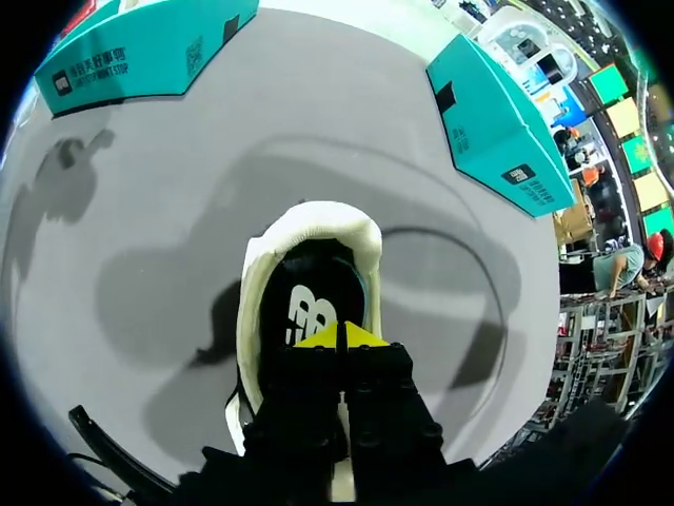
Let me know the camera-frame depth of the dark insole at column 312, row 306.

4.6 in.

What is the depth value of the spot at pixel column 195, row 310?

6.0 in.

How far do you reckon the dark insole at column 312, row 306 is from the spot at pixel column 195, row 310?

4.5 in.

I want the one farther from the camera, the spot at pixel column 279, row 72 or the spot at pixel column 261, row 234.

The spot at pixel column 279, row 72.

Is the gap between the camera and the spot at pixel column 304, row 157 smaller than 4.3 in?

No.

